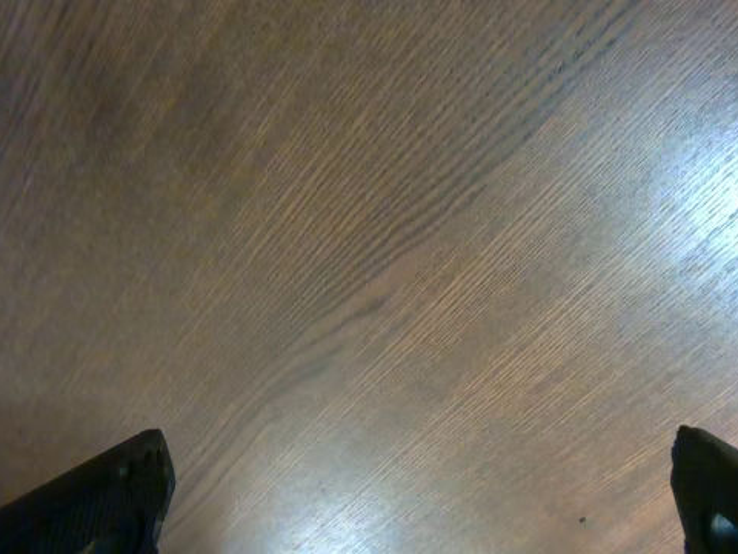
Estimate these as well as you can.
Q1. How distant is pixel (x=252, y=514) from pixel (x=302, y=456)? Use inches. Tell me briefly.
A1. Straight-line distance, pixel (x=302, y=456) to pixel (x=252, y=514): 2.5 inches.

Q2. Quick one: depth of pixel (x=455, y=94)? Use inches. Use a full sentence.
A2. The distance from the camera to pixel (x=455, y=94) is 8.5 inches.

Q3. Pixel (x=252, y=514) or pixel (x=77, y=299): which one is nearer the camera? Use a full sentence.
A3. Of pixel (x=252, y=514) and pixel (x=77, y=299), the shallower in depth is pixel (x=77, y=299).

